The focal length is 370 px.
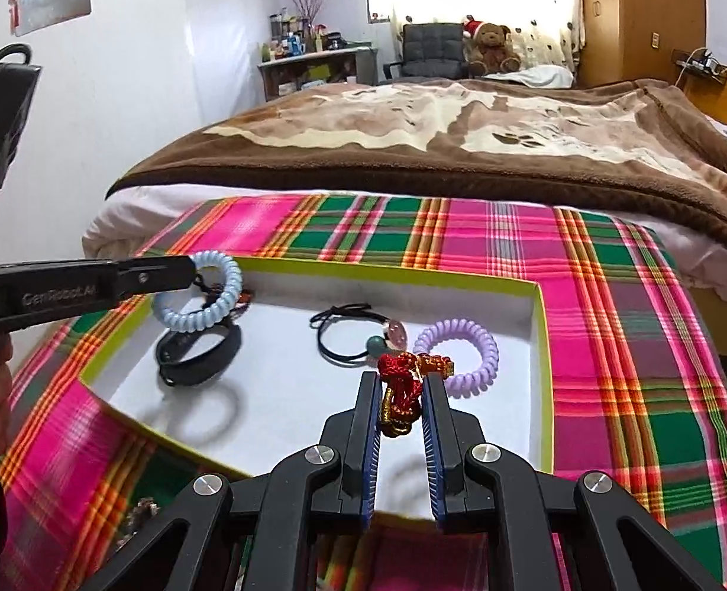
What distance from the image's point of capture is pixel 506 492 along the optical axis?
60mm

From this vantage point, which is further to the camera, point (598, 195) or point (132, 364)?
point (598, 195)

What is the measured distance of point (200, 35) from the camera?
151.0 centimetres

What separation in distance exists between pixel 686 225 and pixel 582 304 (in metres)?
0.35

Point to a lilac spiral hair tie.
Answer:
(460,348)

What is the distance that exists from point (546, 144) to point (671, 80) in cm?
134.6

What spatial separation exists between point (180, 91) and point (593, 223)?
1.97m

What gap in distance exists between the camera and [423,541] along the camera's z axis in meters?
0.13

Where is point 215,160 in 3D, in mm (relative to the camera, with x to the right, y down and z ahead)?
(-296, -262, 638)

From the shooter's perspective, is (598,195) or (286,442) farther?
(598,195)

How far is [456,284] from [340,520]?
18.4cm

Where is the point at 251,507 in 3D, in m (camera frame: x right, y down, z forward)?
(-0.024, 0.044, 0.064)

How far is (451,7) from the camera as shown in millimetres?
1875

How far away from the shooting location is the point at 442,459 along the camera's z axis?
2.88 inches

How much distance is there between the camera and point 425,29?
1951 mm

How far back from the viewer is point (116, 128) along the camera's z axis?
120.4 cm

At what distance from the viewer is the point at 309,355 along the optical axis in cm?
22.9

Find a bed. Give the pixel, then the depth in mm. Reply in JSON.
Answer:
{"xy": [490, 132], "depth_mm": 807}

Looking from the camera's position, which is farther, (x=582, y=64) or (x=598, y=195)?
(x=582, y=64)

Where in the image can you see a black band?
(200, 351)
